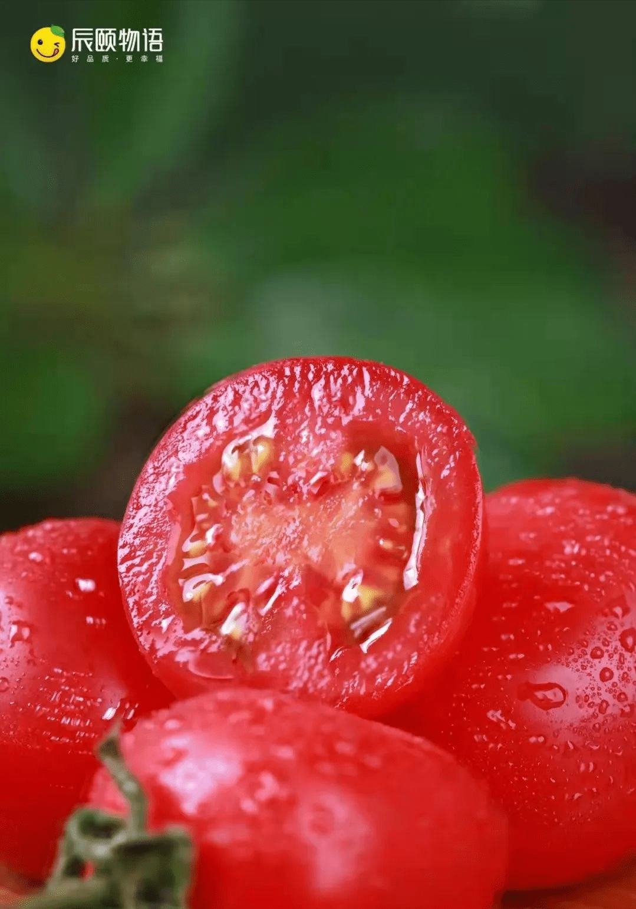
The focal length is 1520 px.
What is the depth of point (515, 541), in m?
0.13
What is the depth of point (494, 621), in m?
0.12
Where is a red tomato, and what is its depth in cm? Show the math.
Pixel: (305, 536)
Edge pixels: (135, 625), (471, 448)
Size in pixels = √((471 − 135)² + (625 − 448)²) = 380 px
Actual size ≈ 2.9 cm
Distance from the camera = focal length × actual size / size in pixels = 1520 × 2.9 / 380 = 11.6 cm
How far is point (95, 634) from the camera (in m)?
0.12
